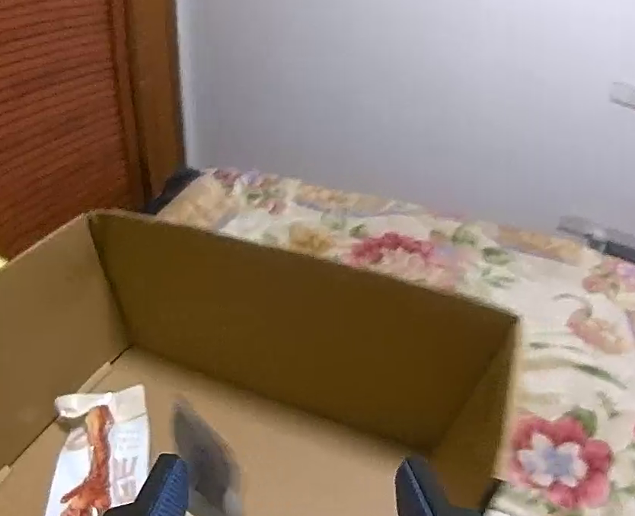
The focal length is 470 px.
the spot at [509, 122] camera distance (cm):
171.8
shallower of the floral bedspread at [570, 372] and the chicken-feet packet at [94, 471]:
chicken-feet packet
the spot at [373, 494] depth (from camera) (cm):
26.0
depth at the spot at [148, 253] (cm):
31.4
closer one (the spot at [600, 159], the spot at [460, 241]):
spot at [460, 241]
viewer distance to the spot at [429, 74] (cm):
174.8
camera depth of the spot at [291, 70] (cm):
193.8
